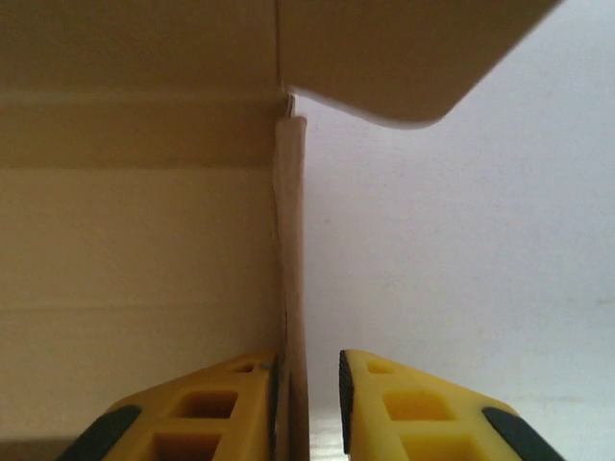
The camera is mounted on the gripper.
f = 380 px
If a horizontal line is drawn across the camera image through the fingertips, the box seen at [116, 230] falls above it.
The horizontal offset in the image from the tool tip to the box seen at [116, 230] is 2.4 inches to the left.
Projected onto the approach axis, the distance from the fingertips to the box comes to 1.4 inches.
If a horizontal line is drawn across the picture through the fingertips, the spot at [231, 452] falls below it.
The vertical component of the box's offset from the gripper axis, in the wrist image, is 0.9 inches up.
